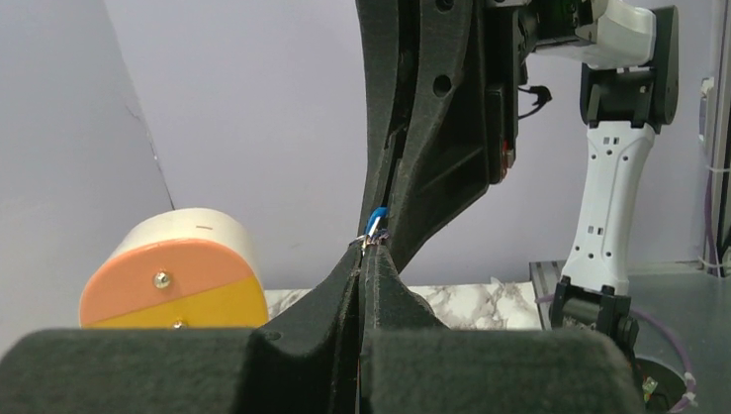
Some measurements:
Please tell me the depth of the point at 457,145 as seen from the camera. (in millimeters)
201 millimeters

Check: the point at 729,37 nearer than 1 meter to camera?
yes

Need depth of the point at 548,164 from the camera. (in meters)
0.739 meters

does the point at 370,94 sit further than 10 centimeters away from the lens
yes

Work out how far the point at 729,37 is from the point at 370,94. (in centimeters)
68.3 centimeters

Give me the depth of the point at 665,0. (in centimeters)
61.0 centimeters

